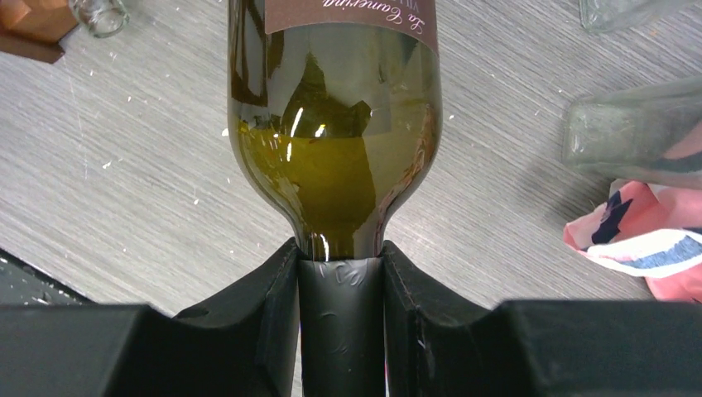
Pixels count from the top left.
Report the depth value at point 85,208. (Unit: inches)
11.6in.

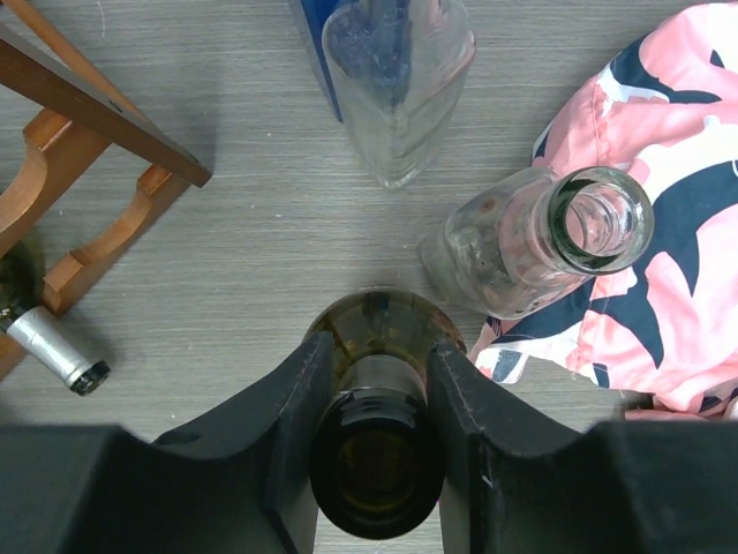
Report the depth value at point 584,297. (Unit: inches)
10.7in.

